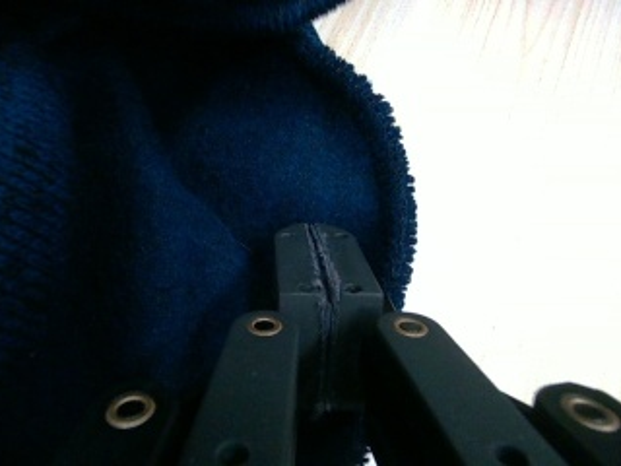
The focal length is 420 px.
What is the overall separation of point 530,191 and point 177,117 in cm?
11.5

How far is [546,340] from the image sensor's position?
0.432 ft

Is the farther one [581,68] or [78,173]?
[581,68]

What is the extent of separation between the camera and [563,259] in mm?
141

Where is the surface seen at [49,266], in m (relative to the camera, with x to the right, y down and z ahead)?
(-0.055, 0.007, 0.084)

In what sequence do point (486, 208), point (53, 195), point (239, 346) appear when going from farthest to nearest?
1. point (486, 208)
2. point (53, 195)
3. point (239, 346)

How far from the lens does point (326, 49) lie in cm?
11.8

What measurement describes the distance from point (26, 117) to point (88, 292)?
41 mm

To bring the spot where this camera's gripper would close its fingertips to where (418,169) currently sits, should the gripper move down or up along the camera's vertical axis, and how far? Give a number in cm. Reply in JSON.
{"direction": "up", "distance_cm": 2.7}

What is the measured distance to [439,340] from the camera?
69 millimetres

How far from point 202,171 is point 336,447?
0.068 meters

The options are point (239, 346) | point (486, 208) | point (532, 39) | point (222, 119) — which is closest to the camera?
point (239, 346)

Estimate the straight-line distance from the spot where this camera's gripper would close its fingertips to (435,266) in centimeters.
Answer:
4.0

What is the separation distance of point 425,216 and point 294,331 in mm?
76

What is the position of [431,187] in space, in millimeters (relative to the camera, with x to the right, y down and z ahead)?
(38, -14, 136)

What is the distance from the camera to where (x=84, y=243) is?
0.291 ft

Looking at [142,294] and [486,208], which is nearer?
[142,294]

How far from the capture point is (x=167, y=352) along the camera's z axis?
3.42 inches

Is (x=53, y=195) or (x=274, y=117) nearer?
(x=53, y=195)

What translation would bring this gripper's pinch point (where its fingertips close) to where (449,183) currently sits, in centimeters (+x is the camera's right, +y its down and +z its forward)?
(4.4, -2.3, 2.4)

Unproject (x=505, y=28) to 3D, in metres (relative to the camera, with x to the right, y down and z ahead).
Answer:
(0.073, -0.077, 0.164)

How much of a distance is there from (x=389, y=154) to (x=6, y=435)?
0.107 metres

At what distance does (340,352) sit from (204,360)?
0.100 feet

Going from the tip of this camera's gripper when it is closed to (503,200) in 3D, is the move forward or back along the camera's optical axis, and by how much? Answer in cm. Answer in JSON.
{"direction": "forward", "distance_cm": 2.8}

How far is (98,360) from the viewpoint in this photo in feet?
0.276

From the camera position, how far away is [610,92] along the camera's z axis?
0.549ft

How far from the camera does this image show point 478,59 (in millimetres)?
156
